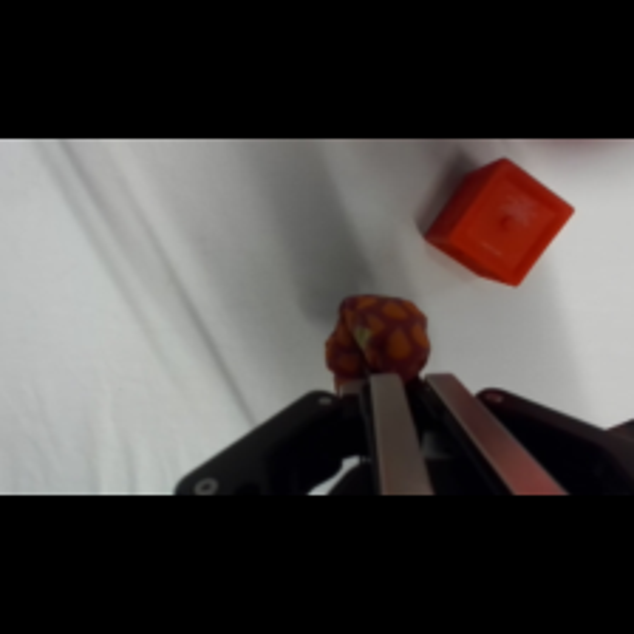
the surface at [182, 298] depth: 0.266 meters
point-to-point distance the surface at [508, 352]–the surface at [108, 174]: 0.333 meters
depth to the surface at [315, 227]: 0.254 meters
the surface at [508, 352] observed depth: 0.278 meters
range to the surface at [210, 383]: 0.284 meters
lens-to-surface at [287, 256] distance: 0.259 meters
the surface at [491, 346] depth: 0.277 meters
the surface at [108, 174] observed depth: 0.245 meters
